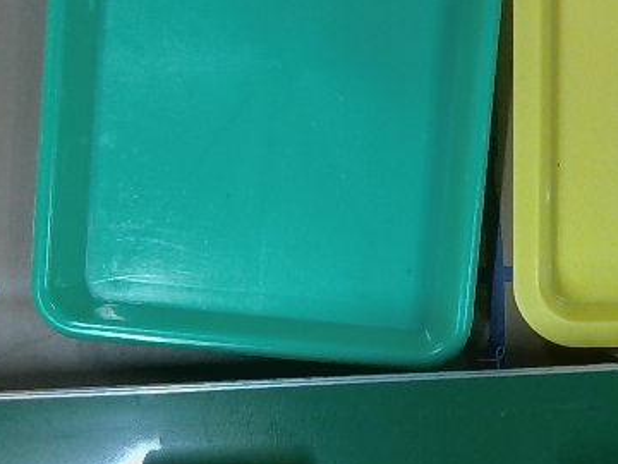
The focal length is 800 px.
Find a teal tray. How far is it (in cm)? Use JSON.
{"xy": [272, 78], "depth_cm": 46.6}
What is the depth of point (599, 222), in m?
0.46
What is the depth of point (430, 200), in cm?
46.7
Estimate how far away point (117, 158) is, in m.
0.47
